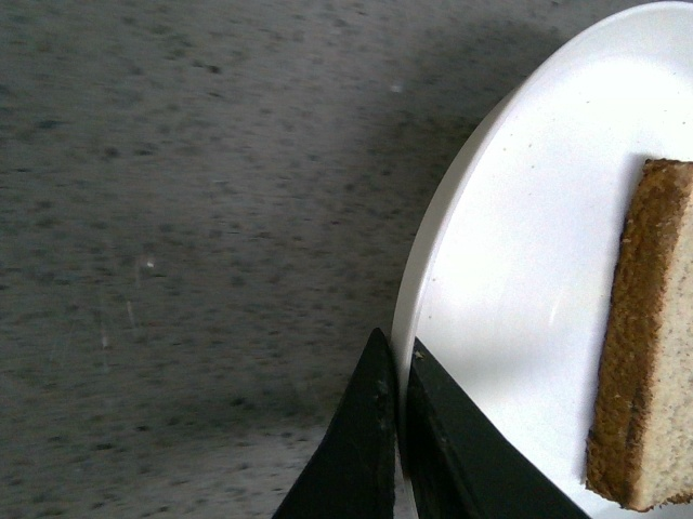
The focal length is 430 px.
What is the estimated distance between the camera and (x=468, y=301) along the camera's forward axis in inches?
4.74

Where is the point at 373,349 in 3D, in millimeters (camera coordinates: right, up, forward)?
(6, -17, 89)

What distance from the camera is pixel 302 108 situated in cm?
12.3

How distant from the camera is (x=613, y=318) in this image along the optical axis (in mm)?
144

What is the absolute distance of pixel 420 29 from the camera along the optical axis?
138 mm

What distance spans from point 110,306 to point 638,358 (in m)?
0.155

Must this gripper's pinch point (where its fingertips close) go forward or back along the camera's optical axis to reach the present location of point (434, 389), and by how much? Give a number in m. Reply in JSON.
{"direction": "back", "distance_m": 0.024}

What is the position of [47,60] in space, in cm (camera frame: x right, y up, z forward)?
(-7.0, 4.8, 10.0)

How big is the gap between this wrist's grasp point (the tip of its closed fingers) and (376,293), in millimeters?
33

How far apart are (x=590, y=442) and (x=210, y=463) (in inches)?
4.87

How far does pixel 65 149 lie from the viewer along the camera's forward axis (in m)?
0.102

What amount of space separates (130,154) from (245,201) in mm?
30

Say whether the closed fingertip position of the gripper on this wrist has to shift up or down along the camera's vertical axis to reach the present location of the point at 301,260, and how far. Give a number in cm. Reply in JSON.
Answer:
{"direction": "up", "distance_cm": 2.0}

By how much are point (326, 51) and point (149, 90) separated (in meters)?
0.051

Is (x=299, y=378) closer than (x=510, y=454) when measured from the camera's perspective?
No

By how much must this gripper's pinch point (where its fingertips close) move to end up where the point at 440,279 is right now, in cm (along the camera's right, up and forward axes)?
(1.5, 1.5, 1.3)

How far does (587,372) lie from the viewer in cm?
14.4

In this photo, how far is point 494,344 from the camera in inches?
4.95

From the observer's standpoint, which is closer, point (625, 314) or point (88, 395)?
point (88, 395)

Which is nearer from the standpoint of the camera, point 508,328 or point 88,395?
point 88,395

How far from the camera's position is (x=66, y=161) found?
0.102 m

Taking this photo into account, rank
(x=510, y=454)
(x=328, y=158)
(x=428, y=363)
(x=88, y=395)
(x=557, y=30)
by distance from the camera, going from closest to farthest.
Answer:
(x=510, y=454), (x=428, y=363), (x=88, y=395), (x=328, y=158), (x=557, y=30)

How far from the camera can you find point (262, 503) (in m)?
0.122

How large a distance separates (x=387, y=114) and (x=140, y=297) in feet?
0.291

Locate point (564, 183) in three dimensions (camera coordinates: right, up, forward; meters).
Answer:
(0.067, 0.025, 0.131)

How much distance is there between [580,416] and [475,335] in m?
0.056

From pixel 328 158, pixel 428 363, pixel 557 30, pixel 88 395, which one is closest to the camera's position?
pixel 428 363
